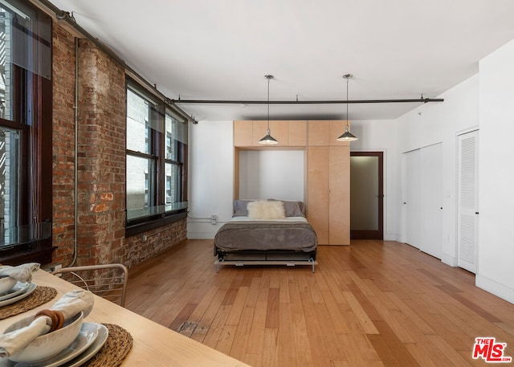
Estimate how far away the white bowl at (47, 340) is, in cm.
64.7
